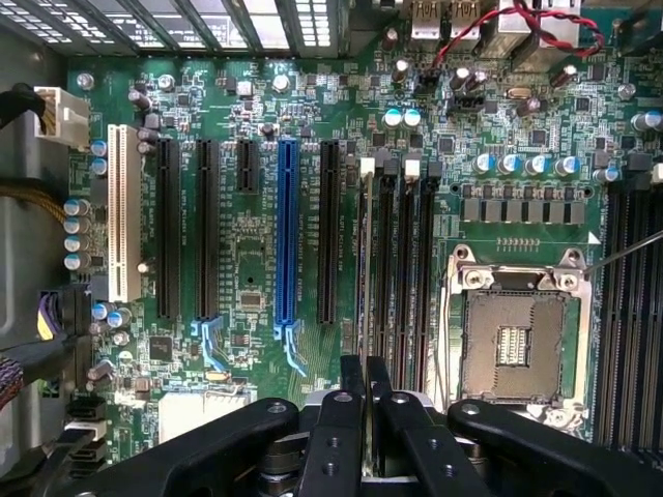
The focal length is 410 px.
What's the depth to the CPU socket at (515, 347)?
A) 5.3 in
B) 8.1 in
B)
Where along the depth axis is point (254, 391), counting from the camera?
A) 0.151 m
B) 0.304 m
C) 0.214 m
C)
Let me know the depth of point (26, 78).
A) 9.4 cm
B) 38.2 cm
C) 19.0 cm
C)
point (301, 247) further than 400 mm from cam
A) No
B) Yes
A)
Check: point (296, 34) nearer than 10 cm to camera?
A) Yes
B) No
B)
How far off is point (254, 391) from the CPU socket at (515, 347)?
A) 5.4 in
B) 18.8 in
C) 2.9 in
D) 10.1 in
A)
